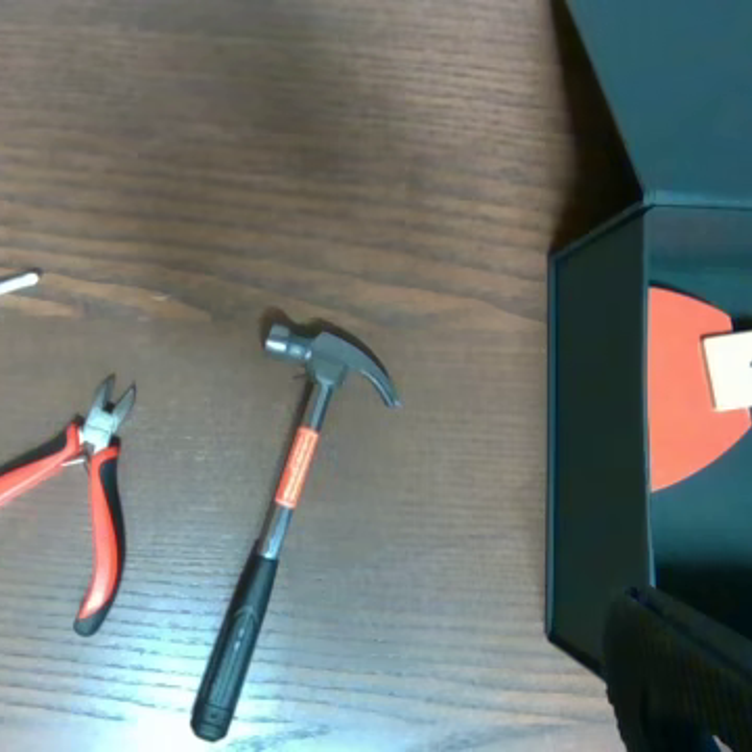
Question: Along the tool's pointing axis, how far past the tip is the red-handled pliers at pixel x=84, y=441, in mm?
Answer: 187 mm

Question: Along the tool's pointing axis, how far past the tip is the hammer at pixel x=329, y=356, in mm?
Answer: 210 mm

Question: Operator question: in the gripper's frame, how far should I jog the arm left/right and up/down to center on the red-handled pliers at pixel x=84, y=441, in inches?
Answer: left: 3.3 in, down: 3.4 in

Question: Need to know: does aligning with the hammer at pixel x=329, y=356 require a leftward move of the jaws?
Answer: nope

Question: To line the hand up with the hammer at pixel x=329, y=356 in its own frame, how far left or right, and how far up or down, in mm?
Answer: right: 24 mm, down: 55 mm

